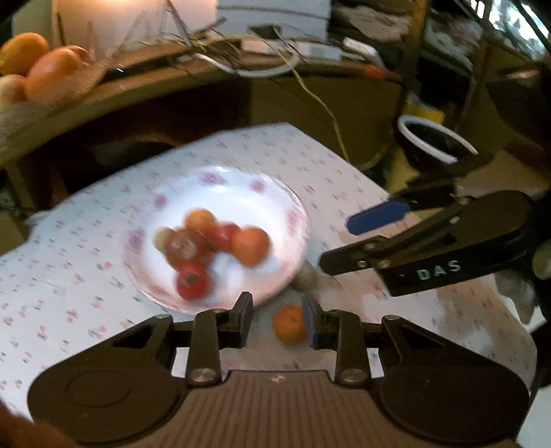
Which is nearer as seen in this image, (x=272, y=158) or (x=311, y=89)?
(x=272, y=158)

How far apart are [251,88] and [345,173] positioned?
0.213 meters

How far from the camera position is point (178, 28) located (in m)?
0.362

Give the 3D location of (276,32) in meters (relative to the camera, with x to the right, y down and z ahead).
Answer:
(-0.002, -0.443, 0.420)

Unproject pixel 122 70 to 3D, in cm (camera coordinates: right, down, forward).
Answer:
(-25.9, -28.3, 30.0)

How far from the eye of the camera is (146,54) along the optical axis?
0.332m

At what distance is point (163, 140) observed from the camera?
36.7 cm

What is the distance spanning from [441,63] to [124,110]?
2.989ft

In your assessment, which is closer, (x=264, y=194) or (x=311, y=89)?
(x=264, y=194)

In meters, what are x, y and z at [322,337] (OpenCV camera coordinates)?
(0.019, 0.042, 0.101)

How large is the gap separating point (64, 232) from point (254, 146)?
0.310 m

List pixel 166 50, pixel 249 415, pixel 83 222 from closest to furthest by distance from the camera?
pixel 249 415 < pixel 83 222 < pixel 166 50

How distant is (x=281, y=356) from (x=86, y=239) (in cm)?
25.9

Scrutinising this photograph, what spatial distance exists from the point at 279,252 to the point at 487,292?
262mm

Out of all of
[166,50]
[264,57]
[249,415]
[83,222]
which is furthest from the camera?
[264,57]

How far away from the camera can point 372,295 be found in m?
0.232

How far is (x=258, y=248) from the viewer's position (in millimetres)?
221

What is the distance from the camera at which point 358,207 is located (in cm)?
31.0

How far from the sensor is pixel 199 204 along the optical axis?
0.927ft

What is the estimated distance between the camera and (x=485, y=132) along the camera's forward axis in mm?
858

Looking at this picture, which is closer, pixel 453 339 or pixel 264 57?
pixel 453 339

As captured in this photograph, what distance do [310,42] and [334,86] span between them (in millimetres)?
177

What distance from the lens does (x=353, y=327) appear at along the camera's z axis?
91 millimetres
